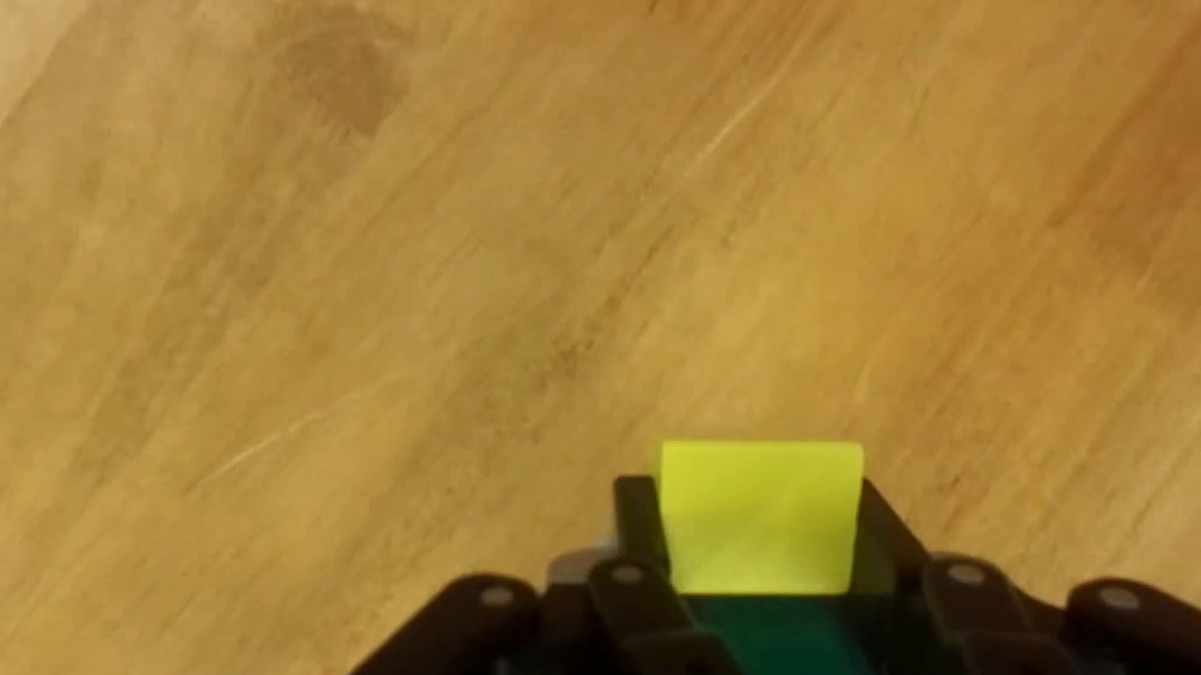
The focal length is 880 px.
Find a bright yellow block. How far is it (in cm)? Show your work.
Location: (757, 497)
Edge pixels: (662, 516), (855, 518)
Size in pixels = sqrt((855 - 662)**2 + (518 - 516)**2) = 193 px
Real size ~ 3.4 cm
Distance from the camera = focal length * real size / size in pixels = 880 * 3.4 / 193 = 15.5 cm
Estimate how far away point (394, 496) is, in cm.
22.6
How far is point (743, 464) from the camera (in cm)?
15.3
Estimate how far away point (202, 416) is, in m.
0.22
